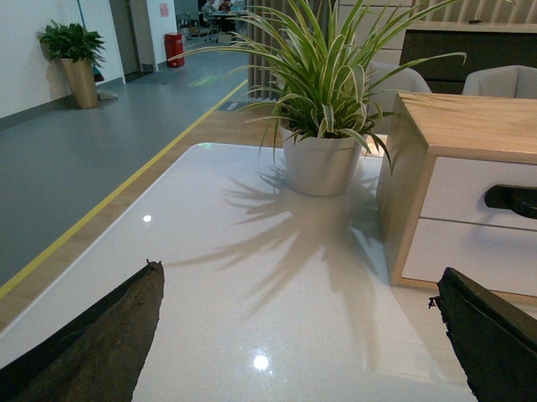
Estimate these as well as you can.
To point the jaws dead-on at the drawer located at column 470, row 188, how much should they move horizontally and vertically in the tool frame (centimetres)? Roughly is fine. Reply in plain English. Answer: In the end effector's frame, pointing the fingers straight at the drawer located at column 470, row 188 calls for a shift of 22 cm to the right and 10 cm down.
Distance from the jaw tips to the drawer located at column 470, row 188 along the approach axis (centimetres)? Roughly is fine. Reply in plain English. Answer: Along the tool axis, the drawer located at column 470, row 188 sits beyond the tool tip by 25 cm.
